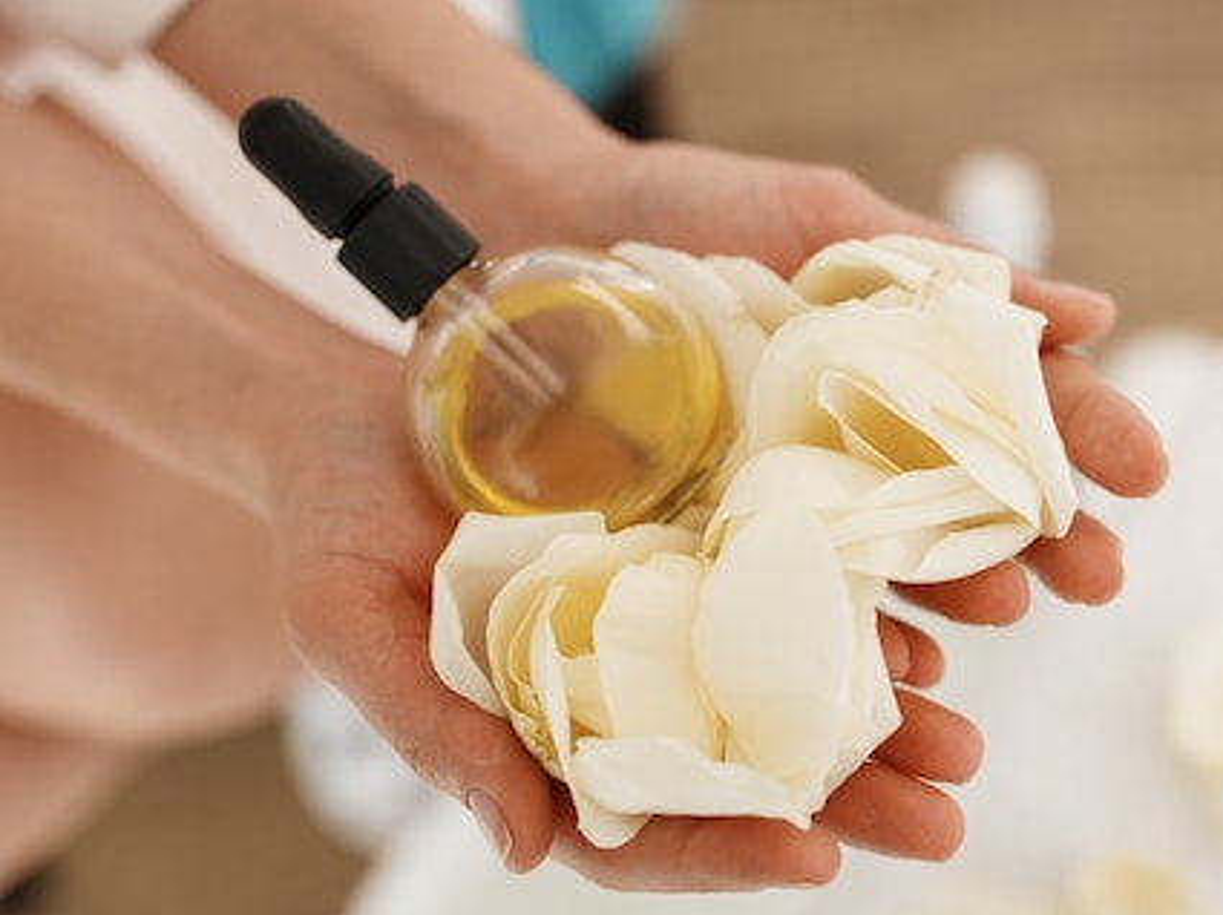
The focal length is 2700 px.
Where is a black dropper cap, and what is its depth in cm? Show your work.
Location: (358, 205)
Endpoints: (248, 110), (444, 280)
Size in pixels = sqrt((444 - 248)^2 + (280 - 110)^2) = 259 px
True size ≈ 4.3 cm
Depth = focal length * true size / size in pixels = 2700 * 4.3 / 259 = 44.8 cm
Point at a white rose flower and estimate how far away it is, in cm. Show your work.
Location: (669, 660)
Endpoints: (438, 614), (899, 712)
Size in pixels = sqrt((899 - 438)^2 + (712 - 614)^2) = 471 px
True size ≈ 7.1 cm
Depth = focal length * true size / size in pixels = 2700 * 7.1 / 471 = 40.7 cm
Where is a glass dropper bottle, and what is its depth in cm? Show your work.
Location: (516, 346)
Endpoints: (240, 122), (694, 490)
Size in pixels = sqrt((694 - 240)^2 + (490 - 122)^2) = 584 px
True size ≈ 10.1 cm
Depth = focal length * true size / size in pixels = 2700 * 10.1 / 584 = 46.7 cm
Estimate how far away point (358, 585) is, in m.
0.457
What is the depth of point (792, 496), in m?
0.407
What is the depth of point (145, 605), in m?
0.652
